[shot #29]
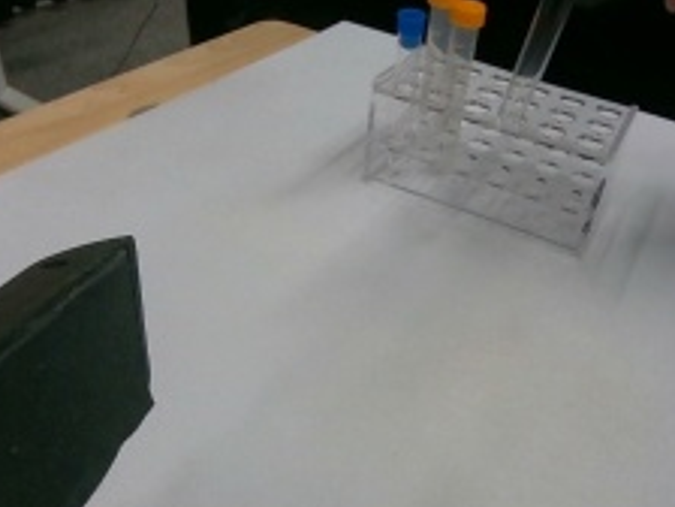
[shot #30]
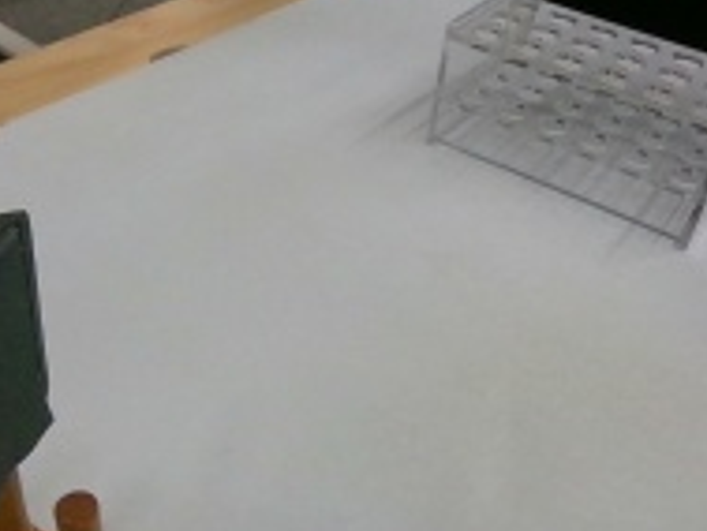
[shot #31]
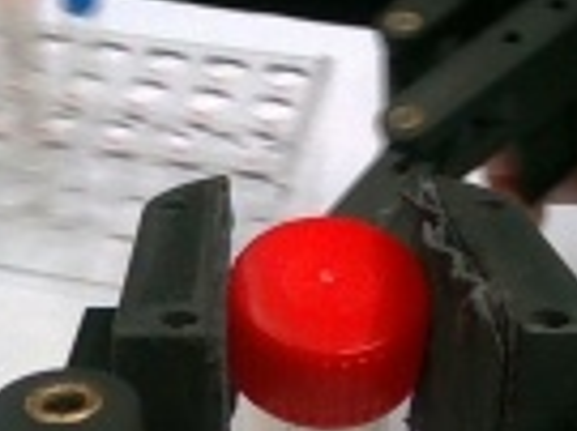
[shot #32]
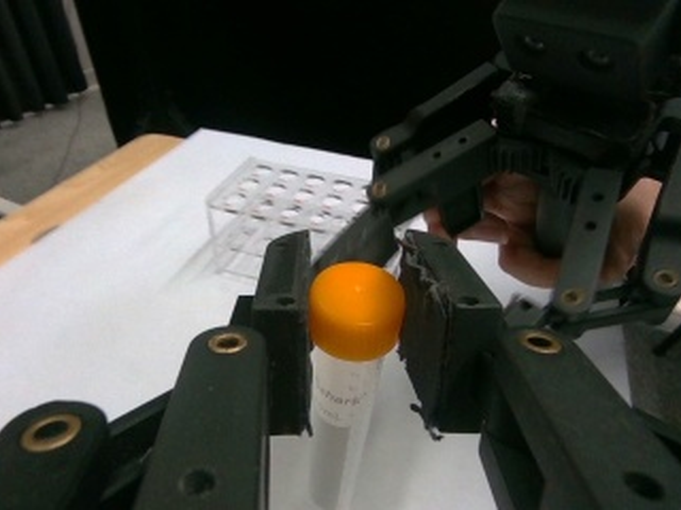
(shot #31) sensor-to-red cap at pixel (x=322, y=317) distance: 8.6 centimetres
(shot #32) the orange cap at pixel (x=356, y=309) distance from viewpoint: 9.0 centimetres
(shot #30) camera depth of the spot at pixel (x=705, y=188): 39.1 centimetres
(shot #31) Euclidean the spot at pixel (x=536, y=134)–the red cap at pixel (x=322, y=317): 12.3 centimetres
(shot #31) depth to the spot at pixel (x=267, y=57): 36.6 centimetres
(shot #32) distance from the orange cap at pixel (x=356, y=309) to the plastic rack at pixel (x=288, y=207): 27.2 centimetres
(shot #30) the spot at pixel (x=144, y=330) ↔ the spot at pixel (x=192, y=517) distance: 9.1 centimetres
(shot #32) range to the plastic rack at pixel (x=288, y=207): 35.4 centimetres
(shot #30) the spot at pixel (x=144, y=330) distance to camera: 34.0 centimetres
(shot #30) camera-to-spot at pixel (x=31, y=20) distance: 191.6 centimetres
